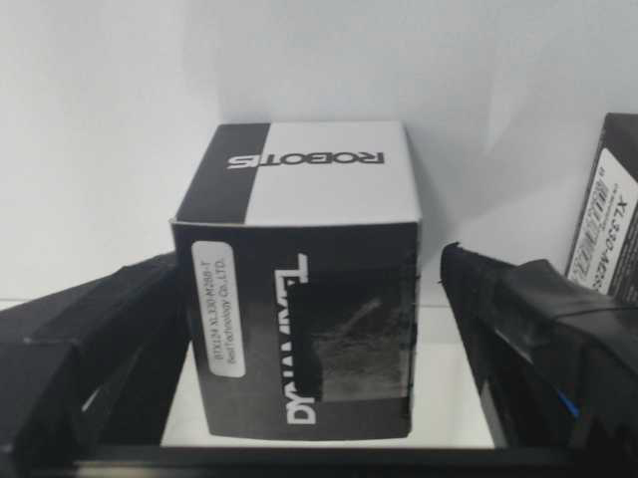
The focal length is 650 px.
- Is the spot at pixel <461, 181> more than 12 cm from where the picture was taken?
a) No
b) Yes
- b
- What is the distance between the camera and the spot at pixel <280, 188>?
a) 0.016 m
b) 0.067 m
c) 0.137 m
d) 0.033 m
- c
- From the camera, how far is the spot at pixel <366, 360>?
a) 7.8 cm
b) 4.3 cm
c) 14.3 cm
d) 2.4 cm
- c
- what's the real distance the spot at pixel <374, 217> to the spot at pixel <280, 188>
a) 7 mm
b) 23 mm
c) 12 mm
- b
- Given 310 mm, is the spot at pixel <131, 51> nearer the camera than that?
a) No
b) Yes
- b
